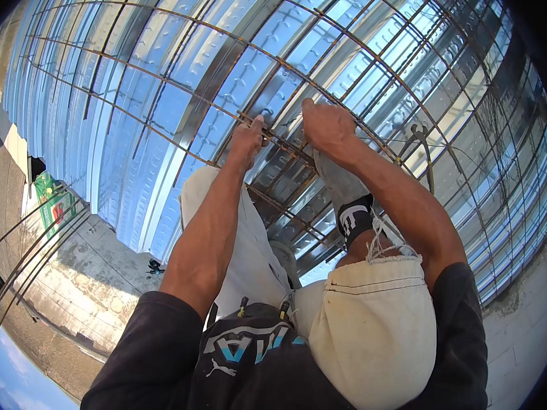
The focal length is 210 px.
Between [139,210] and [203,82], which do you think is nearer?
[203,82]

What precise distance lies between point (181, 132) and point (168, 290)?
426 mm

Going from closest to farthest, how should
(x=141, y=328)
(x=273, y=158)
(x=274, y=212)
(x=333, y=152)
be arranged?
1. (x=141, y=328)
2. (x=333, y=152)
3. (x=273, y=158)
4. (x=274, y=212)

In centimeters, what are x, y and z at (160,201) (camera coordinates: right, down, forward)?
(-38.1, -1.5, 64.0)

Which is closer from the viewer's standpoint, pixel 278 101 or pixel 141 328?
pixel 141 328

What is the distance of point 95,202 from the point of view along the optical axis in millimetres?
696

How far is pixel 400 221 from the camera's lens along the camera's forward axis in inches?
10.19

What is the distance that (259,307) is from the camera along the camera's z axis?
33.0 centimetres

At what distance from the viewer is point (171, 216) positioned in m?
0.701

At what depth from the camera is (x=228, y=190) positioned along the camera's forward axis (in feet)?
1.145

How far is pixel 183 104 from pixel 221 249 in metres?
0.372

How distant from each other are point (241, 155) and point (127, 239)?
2.311ft

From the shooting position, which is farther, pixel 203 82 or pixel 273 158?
pixel 273 158

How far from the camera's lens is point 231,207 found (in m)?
0.340

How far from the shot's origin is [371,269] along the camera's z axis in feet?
0.463

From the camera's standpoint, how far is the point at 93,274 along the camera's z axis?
3.787m

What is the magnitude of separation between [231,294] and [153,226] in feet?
1.651

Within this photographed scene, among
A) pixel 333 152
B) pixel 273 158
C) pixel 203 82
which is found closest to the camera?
pixel 333 152

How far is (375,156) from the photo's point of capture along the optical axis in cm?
28.6

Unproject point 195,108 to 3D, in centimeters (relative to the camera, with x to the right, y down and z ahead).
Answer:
(-19.2, -24.5, 46.3)

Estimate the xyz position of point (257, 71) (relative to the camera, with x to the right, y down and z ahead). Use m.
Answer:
(-0.034, -0.320, 0.430)

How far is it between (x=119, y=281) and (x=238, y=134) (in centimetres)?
570.9

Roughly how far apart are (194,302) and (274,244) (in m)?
0.452
